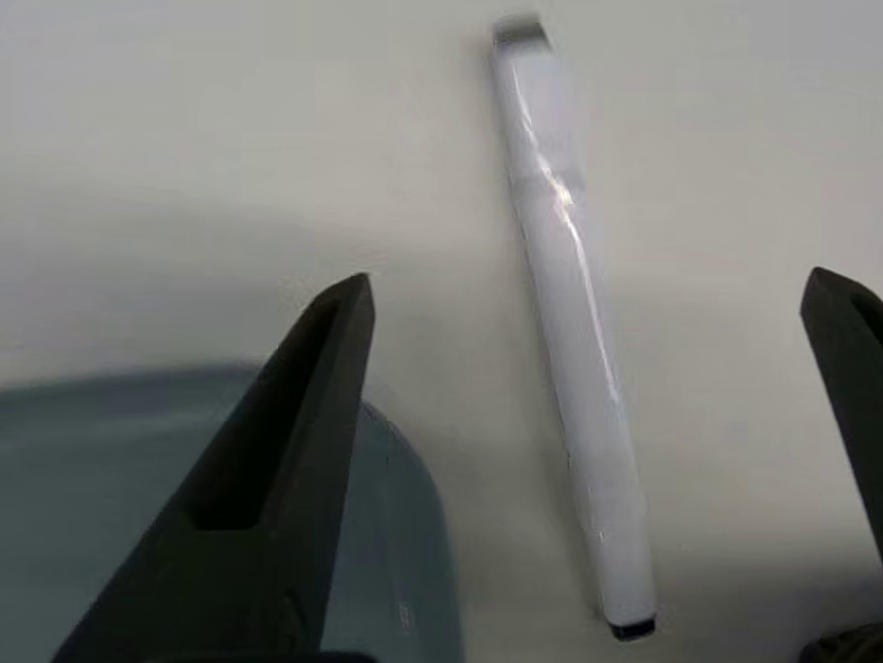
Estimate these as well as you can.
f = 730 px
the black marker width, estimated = 16mm
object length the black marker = 161mm
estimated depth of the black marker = 179mm
